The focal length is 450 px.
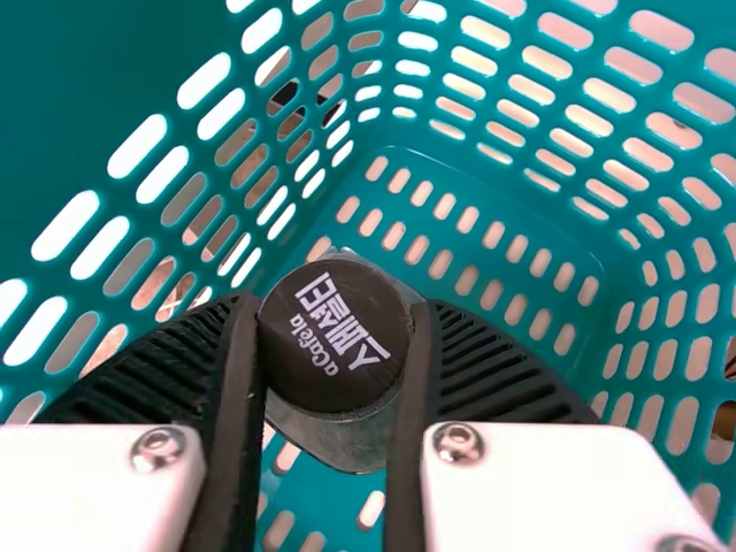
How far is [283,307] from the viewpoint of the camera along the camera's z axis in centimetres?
11.4

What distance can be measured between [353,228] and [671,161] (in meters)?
0.179

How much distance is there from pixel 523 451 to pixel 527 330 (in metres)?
0.230

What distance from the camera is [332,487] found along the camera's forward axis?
25.0 centimetres

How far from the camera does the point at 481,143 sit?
0.281 metres

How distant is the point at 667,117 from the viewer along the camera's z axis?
0.207 metres

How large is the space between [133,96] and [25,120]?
1.25 inches

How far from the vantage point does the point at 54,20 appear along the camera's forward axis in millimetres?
107

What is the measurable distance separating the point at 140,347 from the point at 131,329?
0.341ft

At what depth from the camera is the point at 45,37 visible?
10.7 centimetres

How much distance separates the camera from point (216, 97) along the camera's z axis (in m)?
0.166

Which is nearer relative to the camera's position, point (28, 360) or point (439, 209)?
point (28, 360)

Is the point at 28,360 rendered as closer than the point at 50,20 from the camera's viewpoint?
No

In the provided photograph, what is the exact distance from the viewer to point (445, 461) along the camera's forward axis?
2.57 inches

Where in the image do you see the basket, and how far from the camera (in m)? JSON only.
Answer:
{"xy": [552, 173], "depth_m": 0.270}

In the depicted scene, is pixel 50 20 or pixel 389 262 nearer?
pixel 50 20

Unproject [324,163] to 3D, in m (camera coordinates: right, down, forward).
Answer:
(-0.026, -0.063, 0.270)

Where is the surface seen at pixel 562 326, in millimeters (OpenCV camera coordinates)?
(124, 36, 285)
